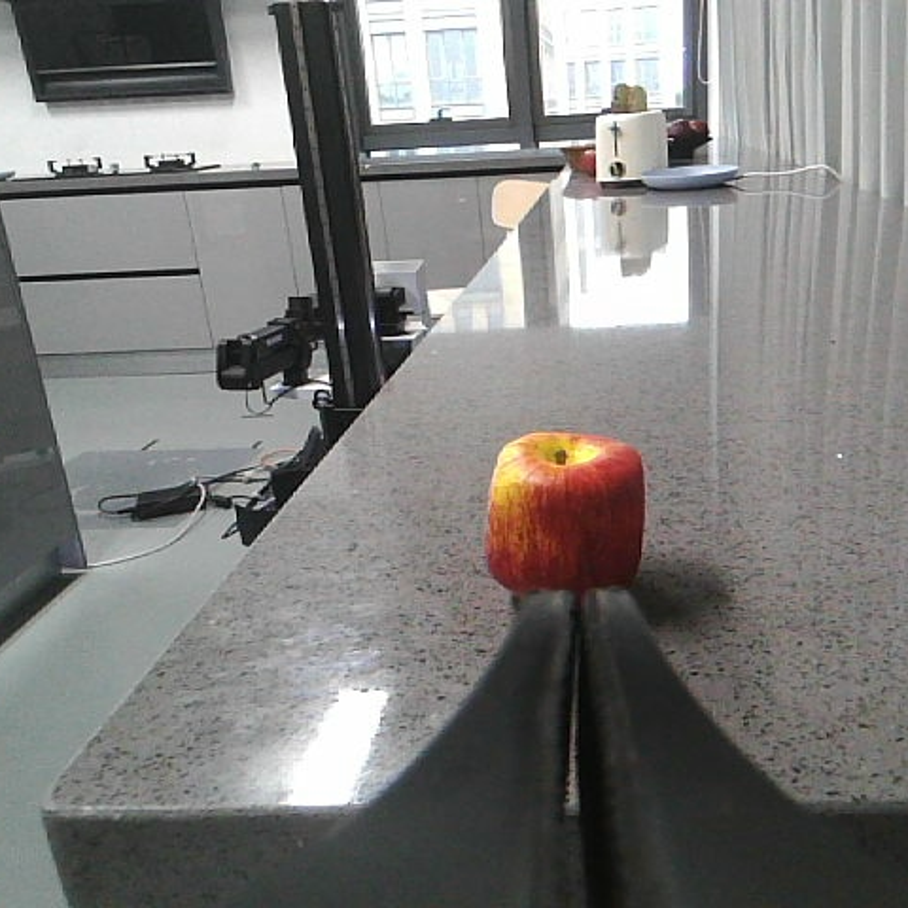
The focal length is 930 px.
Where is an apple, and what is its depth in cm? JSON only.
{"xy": [564, 513], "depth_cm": 34.8}
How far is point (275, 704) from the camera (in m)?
0.329
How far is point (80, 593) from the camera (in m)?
2.275
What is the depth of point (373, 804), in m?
0.074
